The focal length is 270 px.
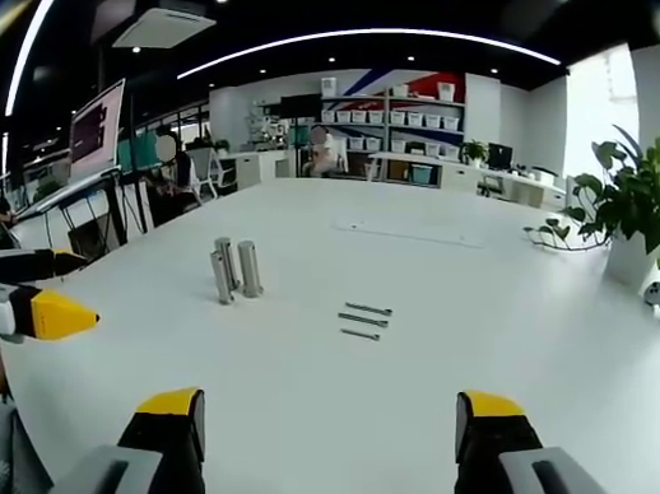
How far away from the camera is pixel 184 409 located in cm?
10.1

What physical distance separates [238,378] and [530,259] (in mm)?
537

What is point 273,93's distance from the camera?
5213 mm

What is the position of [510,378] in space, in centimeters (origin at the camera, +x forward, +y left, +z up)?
(18.2, -16.6, -11.3)

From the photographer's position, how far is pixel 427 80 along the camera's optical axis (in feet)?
15.017

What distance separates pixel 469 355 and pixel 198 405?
228 mm

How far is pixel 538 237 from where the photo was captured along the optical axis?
0.558 metres

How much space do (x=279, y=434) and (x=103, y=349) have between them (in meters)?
0.216

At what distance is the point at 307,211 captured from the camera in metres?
0.641

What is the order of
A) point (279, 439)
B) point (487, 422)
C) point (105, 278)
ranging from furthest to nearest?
1. point (105, 278)
2. point (279, 439)
3. point (487, 422)

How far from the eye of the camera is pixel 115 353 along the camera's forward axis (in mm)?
195

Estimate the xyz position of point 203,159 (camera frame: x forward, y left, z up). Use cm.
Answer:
(240.6, 125.0, 90.9)

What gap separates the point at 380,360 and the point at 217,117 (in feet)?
21.126

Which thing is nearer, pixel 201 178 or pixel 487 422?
pixel 487 422

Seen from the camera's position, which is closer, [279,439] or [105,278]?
[279,439]

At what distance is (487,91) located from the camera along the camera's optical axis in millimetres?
4066

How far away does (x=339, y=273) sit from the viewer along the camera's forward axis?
36.2 centimetres

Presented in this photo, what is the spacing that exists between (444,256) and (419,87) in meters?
5.686

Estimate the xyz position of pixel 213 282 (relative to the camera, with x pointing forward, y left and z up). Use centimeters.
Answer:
(33.6, 15.6, -4.5)

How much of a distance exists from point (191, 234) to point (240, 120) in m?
5.853

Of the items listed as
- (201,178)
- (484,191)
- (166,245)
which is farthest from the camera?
(484,191)

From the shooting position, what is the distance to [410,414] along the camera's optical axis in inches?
6.41

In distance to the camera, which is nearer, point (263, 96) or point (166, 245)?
point (166, 245)
